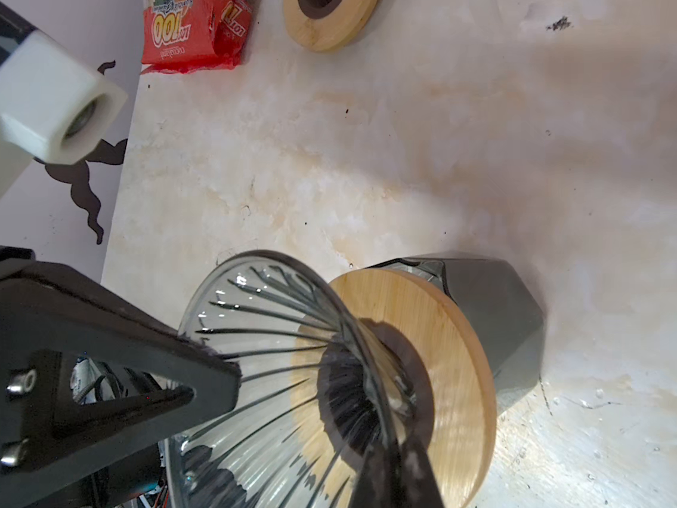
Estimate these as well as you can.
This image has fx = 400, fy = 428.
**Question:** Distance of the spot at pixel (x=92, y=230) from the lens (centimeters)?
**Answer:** Around 67.7 centimeters.

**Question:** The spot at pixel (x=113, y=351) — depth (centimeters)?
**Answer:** The depth is 14.7 centimeters.

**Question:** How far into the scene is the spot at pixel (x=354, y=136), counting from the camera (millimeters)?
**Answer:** It's roughly 318 millimeters from the lens.

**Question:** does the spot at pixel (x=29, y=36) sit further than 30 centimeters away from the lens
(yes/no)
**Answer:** no

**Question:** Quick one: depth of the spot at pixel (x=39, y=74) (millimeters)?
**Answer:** 130 millimeters.

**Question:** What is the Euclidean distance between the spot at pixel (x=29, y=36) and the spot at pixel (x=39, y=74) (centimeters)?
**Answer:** Approximately 1.0 centimeters.

